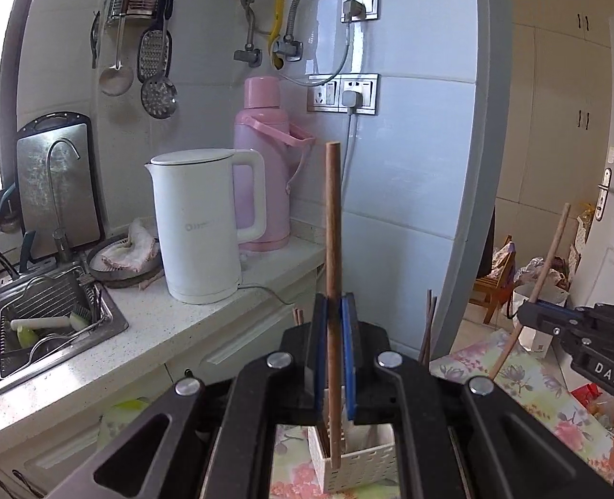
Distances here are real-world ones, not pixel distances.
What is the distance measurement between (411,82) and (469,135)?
0.493 ft

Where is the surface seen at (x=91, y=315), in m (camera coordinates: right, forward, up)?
(-0.402, 0.431, -0.127)

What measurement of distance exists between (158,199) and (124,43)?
435 millimetres

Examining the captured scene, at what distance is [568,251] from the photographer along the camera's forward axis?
1.621 meters

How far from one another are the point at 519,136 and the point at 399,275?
1856mm

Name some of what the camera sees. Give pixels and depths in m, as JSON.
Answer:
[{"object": "dark chopstick", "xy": [332, 222], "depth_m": 0.116}, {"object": "white basket", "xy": [360, 461], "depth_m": 0.232}]

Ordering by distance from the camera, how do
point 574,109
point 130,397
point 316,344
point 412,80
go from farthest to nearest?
1. point 574,109
2. point 412,80
3. point 130,397
4. point 316,344

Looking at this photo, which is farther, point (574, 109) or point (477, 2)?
point (574, 109)

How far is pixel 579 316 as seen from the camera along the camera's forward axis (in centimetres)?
13.3

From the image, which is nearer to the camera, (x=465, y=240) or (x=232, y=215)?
(x=232, y=215)

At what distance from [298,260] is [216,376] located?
0.315 m

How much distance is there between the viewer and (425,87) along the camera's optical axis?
0.455 metres

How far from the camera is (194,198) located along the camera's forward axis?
0.425m

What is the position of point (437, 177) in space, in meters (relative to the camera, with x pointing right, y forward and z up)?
(0.244, 0.507, 0.134)

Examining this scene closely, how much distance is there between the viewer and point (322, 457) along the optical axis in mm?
216

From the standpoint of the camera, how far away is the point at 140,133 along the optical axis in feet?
2.143

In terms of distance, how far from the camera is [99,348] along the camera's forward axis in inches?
14.37

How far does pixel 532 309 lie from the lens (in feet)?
0.552
